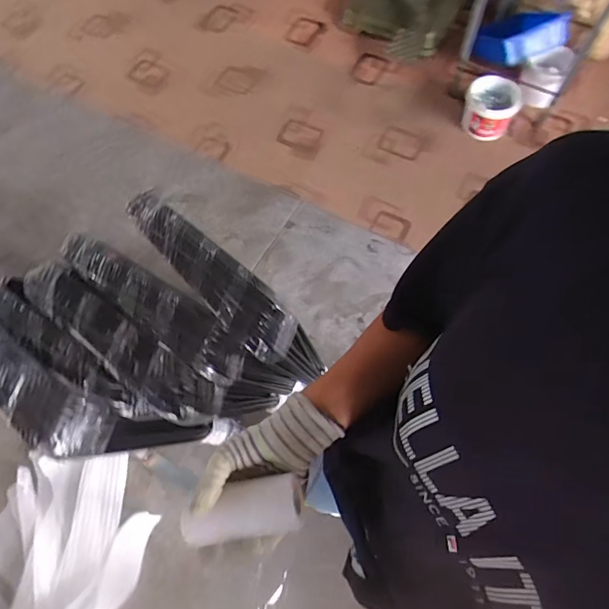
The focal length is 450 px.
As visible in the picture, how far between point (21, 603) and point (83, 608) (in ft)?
0.645

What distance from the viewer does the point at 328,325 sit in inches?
58.54

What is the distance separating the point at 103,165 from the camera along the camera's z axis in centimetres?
186.6

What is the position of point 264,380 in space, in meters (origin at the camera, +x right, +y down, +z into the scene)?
(-0.083, 0.156, 0.917)

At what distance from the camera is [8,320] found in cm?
65.3

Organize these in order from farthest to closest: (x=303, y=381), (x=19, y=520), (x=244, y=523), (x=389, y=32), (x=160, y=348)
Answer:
(x=389, y=32) → (x=19, y=520) → (x=303, y=381) → (x=160, y=348) → (x=244, y=523)

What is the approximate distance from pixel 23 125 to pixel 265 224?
3.560 ft

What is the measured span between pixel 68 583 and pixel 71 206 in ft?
4.276

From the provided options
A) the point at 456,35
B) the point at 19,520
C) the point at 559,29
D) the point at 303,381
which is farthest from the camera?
the point at 456,35

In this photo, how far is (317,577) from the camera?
1173mm

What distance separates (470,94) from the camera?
67.09 inches

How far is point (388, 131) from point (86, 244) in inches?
56.21

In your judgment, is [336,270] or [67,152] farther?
[67,152]

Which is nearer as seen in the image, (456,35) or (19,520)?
(19,520)

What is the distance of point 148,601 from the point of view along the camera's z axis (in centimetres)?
122.0

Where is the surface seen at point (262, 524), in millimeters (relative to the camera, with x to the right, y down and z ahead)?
(-35, 184, 374)

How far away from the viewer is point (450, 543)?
284 millimetres

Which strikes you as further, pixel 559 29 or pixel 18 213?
pixel 18 213

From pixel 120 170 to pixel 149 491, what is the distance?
128.0 cm

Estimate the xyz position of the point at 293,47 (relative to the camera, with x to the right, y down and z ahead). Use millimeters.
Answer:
(-49, -1159, 2021)

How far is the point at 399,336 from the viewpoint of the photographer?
0.430m

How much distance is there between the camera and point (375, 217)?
5.436ft

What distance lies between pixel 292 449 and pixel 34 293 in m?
0.493
